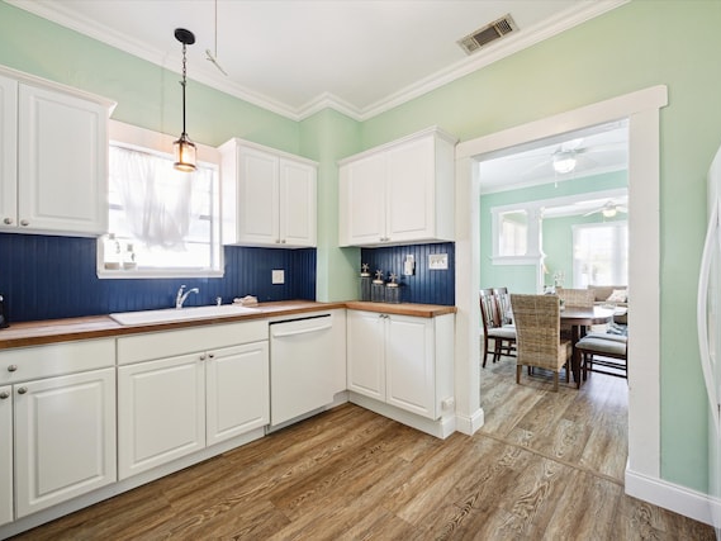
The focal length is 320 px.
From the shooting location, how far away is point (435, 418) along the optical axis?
2.42 meters

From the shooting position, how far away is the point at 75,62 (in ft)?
6.86

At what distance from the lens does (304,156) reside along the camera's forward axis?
336 centimetres

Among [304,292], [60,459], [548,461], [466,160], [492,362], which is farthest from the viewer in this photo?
[492,362]

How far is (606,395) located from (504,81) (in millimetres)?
3079

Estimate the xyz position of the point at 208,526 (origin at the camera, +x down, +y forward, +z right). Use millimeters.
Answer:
(1268, 1582, -756)

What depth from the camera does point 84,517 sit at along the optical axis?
1.62 meters

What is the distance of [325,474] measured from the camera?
6.58 ft

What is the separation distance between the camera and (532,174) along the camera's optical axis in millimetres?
5457

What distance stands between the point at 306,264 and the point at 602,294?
639cm

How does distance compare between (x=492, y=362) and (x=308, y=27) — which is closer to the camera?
(x=308, y=27)

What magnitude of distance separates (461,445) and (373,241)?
175cm

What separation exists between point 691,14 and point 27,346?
3717mm

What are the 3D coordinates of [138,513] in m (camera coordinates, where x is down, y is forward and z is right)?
(1.27, 1.65, -1.16)

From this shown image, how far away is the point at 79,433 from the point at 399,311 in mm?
2036

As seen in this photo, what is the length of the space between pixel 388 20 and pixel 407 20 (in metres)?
0.13

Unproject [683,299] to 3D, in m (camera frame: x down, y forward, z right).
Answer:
(0.15, 1.76, 1.71)

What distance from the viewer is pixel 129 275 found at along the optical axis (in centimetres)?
231

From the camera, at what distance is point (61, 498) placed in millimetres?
1551

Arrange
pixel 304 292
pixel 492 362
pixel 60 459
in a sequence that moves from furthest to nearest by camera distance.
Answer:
pixel 492 362 → pixel 304 292 → pixel 60 459

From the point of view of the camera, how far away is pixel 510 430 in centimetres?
259

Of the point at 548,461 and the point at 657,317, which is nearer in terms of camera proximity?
the point at 657,317

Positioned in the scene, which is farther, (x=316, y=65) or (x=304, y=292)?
(x=304, y=292)
